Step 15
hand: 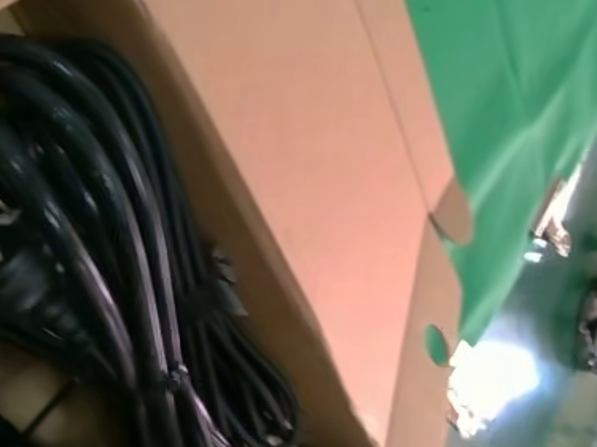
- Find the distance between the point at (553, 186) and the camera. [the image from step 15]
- 592 millimetres.
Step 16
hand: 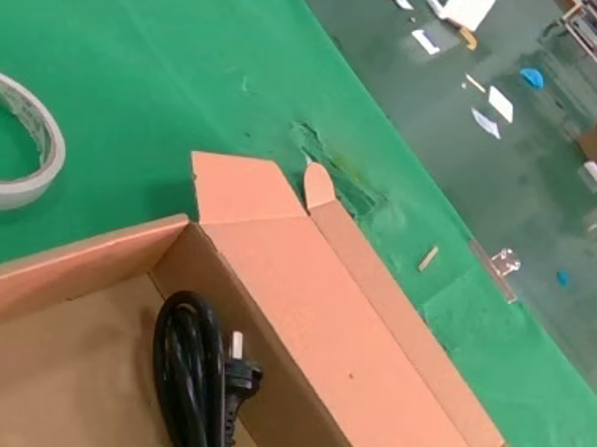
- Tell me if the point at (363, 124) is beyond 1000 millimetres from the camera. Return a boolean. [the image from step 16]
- false
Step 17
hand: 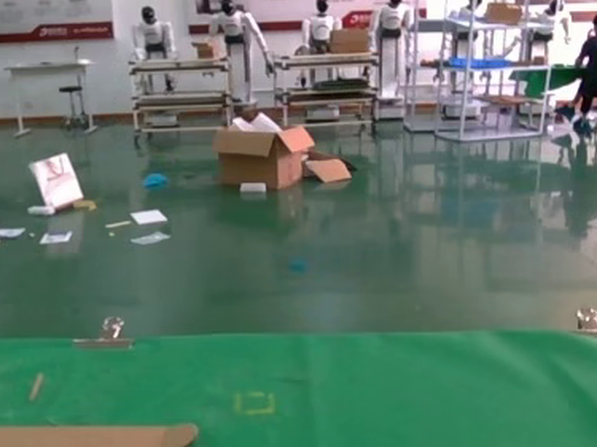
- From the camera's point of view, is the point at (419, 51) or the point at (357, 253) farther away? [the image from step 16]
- Probably the point at (419, 51).
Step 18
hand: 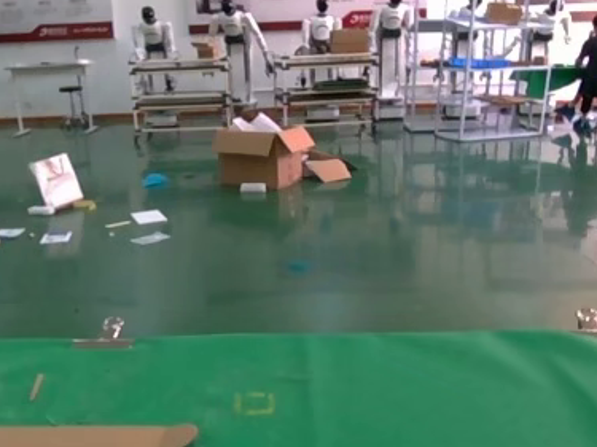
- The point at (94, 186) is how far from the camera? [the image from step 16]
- Approximately 378 millimetres.
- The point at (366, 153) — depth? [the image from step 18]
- Its depth is about 5877 millimetres.
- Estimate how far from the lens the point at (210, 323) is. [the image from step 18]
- It's roughly 2737 millimetres from the lens.
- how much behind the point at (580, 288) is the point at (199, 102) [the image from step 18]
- About 3383 millimetres further away.
